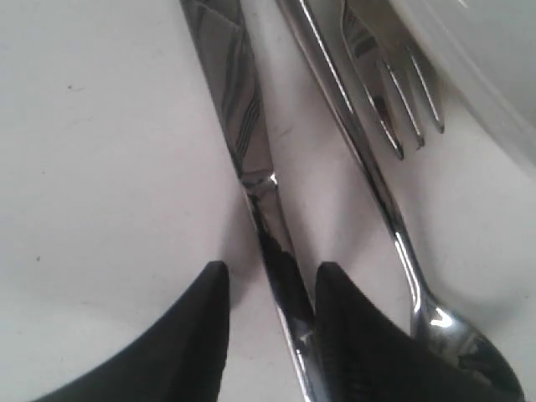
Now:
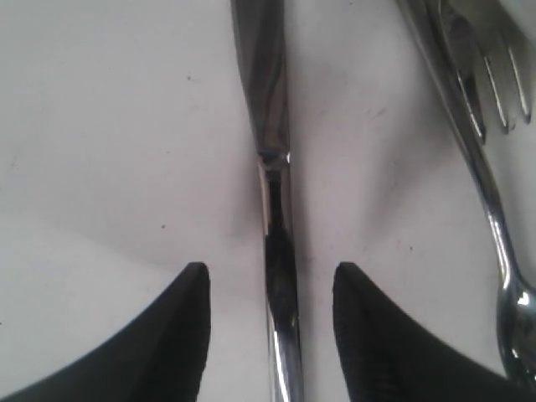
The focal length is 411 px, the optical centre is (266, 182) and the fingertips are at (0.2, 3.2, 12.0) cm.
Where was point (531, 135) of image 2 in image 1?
[443, 149]
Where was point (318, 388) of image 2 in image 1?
out of view
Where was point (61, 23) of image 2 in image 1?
out of view
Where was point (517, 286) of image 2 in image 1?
[427, 305]
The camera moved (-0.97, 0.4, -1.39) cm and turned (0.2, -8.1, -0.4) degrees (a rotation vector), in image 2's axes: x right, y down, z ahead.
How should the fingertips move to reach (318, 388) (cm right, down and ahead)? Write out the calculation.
Match in image 1: out of view, so can't triangulate
Depth by eye ≈ 13.8 cm
Right of the camera = (x - centre x) × depth / focal length = (318 - 266) × 13.8 / 411 = 1.7 cm
Down from the camera = (y - centre y) × depth / focal length = (388 - 182) × 13.8 / 411 = 6.9 cm
From the fingertips = (right, down, depth) - fingertips = (1.7, 6.9, 13.8) - (0.2, 3.2, 12.0) = (1.5, 3.7, 1.8) cm
Between the fingers? no
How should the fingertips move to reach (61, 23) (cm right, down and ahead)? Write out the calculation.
Match in image 1: out of view, so can't triangulate
Depth by eye ≈ 13.8 cm
Right of the camera = (x - centre x) × depth / focal length = (61 - 266) × 13.8 / 411 = -6.9 cm
Down from the camera = (y - centre y) × depth / focal length = (23 - 182) × 13.8 / 411 = -5.3 cm
From the fingertips = (right, down, depth) - fingertips = (-6.9, -5.3, 13.8) - (0.2, 3.2, 12.0) = (-7.1, -8.5, 1.8) cm
Between the fingers? no
